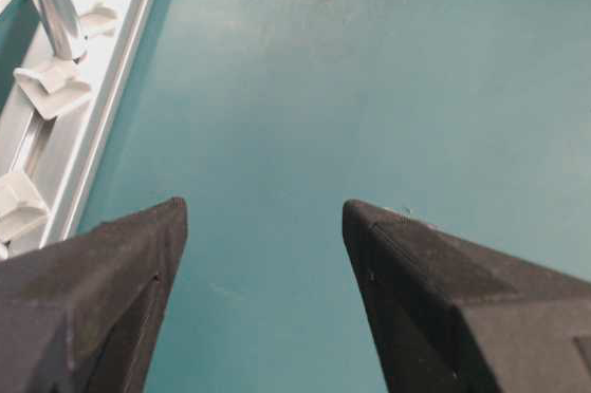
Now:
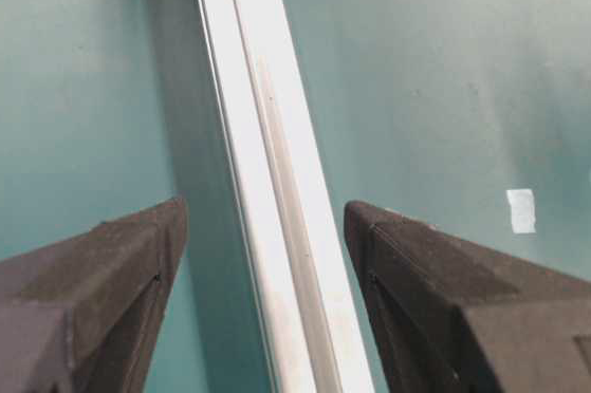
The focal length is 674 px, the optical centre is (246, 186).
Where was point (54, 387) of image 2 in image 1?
on the gripper
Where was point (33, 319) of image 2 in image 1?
on the gripper
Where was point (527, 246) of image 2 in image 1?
out of view
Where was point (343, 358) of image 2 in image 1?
out of view
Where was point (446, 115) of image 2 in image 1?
out of view
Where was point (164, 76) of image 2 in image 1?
out of view
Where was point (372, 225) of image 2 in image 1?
on the gripper
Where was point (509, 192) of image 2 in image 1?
out of view
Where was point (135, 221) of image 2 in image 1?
on the gripper
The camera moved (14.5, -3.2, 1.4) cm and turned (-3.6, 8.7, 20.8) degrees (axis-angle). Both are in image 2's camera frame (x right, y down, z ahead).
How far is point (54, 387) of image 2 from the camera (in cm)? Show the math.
Same point in image 1: it moves with the camera, so can't triangulate
Depth ≈ 8.6 cm
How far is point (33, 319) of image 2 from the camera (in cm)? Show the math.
Same point in image 1: it moves with the camera, so can't triangulate
Depth ≈ 8.5 cm
